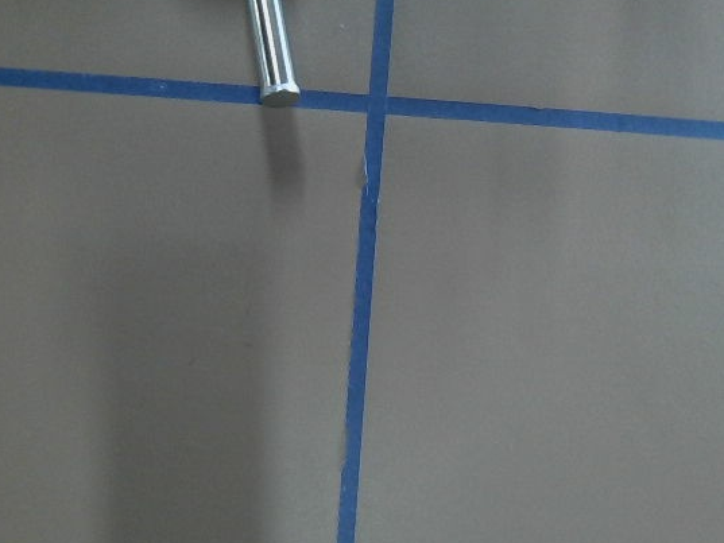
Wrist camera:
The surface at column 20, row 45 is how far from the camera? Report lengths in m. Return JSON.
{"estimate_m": 0.349}

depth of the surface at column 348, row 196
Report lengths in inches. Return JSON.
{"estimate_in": 13.8}

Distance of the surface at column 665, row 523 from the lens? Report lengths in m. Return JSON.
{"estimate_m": 0.349}

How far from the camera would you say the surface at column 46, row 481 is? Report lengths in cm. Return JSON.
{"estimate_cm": 34.6}

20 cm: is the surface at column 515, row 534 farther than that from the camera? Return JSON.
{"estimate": true}

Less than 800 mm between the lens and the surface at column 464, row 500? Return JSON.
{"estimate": true}

